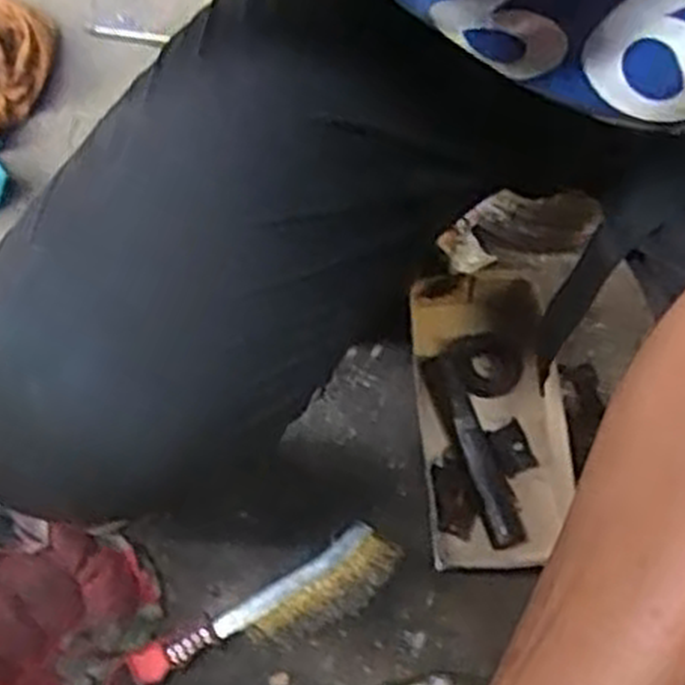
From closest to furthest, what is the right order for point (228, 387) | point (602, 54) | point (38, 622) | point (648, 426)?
point (648, 426)
point (602, 54)
point (228, 387)
point (38, 622)

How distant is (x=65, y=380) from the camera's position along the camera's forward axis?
35.3 cm

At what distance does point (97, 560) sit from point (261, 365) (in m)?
0.384

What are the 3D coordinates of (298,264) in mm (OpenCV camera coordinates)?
(-18, -33, 397)

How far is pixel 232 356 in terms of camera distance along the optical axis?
384mm

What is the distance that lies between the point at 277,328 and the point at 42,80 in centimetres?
55.6

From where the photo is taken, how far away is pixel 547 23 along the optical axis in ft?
1.084

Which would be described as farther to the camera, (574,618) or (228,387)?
(228,387)

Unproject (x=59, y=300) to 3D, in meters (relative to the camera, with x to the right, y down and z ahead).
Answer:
(-0.107, -0.016, 0.359)

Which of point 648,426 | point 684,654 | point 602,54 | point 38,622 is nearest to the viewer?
point 684,654

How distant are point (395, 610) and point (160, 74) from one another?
46.7 centimetres

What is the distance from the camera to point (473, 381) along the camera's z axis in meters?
0.782

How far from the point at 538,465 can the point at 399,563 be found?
136 millimetres

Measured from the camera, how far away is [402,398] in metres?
0.776

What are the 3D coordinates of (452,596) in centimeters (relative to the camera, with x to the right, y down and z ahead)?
(8.4, 19.4, 72.7)

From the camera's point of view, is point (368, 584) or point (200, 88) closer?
point (200, 88)

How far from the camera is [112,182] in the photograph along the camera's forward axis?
0.380m

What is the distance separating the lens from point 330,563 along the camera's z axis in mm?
724

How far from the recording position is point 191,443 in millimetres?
384

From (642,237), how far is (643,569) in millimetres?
234

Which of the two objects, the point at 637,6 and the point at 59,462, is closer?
the point at 637,6

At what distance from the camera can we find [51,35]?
2.775 ft

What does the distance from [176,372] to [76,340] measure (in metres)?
0.041
